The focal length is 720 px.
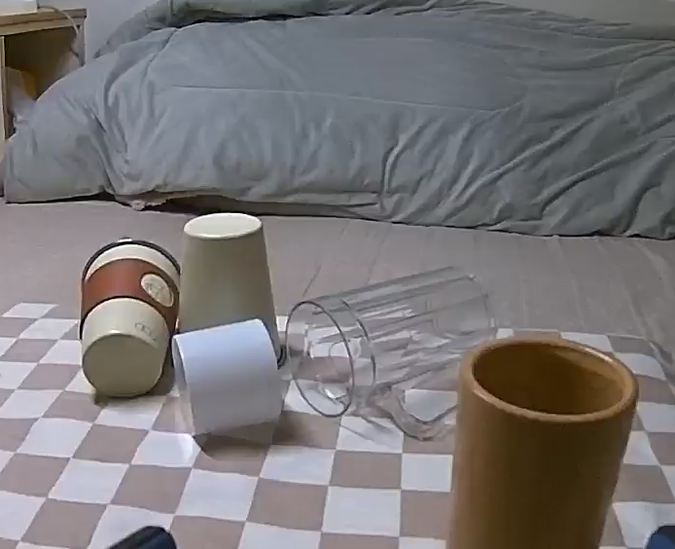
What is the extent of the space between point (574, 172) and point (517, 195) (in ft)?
0.340

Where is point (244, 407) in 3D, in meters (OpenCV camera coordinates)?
(-0.055, 0.077, 0.420)

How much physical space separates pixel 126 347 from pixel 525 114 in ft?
2.855

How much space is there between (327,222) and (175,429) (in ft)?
2.330

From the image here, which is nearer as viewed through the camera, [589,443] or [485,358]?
[589,443]

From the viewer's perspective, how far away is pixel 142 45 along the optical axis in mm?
1252

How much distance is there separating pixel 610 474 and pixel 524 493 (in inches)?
1.38

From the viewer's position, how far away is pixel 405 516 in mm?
364

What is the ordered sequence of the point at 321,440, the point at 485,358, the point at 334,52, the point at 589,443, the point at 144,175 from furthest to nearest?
the point at 334,52
the point at 144,175
the point at 321,440
the point at 485,358
the point at 589,443

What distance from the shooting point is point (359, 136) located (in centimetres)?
112.5

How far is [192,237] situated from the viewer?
485 mm

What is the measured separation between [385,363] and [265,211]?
29.27 inches

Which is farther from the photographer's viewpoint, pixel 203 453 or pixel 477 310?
pixel 477 310

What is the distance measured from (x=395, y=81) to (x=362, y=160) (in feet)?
0.549

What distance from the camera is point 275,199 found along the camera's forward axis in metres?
1.131

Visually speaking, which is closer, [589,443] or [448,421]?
[589,443]

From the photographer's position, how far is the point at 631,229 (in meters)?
1.081

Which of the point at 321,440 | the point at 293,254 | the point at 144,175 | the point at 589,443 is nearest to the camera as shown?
the point at 589,443

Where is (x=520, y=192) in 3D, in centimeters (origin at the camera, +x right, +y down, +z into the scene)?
(28.2, -13.1, 109.9)

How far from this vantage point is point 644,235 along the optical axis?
1.081 meters

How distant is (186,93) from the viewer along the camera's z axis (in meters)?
1.158

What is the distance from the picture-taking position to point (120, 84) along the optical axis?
116.5 cm

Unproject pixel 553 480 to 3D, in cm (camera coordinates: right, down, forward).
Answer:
(7.9, 7.5, 24.9)
